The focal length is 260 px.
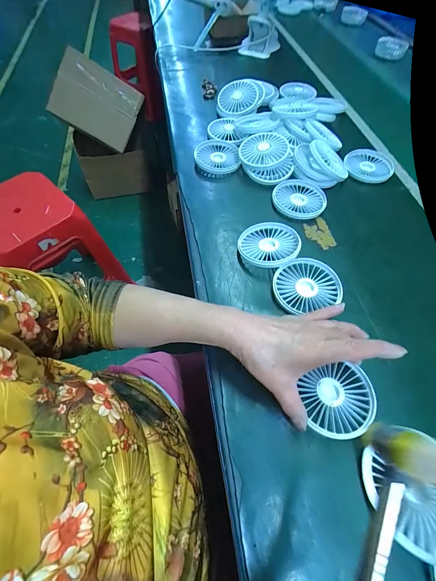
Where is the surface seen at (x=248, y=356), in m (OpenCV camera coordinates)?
(0.029, 0.063, 0.252)

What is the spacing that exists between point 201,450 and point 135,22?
2.392 m

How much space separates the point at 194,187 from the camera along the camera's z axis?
48.5 centimetres

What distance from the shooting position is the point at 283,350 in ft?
0.806

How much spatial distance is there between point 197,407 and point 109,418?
29.2 centimetres

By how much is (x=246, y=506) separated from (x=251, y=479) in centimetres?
2.2

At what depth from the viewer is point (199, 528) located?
0.280 m

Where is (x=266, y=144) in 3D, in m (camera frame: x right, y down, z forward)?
(0.087, -0.261, 0.471)

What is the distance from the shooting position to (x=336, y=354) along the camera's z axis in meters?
0.241

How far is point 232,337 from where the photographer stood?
0.254 meters

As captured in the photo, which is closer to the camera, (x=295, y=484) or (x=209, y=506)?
(x=295, y=484)

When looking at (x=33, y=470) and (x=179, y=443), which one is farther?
(x=179, y=443)

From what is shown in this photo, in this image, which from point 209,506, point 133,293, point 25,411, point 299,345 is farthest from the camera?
point 209,506

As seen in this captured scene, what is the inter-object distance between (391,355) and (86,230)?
0.820m

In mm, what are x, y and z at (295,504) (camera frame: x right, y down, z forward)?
(73, 203, 250)

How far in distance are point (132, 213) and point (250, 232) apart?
1.176 meters

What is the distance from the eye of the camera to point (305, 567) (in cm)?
22.7

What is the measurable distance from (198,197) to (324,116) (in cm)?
33.6

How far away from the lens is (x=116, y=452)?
18.7 cm

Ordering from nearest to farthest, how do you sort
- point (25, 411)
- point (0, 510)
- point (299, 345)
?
point (0, 510), point (25, 411), point (299, 345)

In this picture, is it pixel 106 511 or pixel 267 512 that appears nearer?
pixel 106 511

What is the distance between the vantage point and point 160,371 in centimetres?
50.3

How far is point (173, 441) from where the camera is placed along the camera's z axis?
1.015 feet
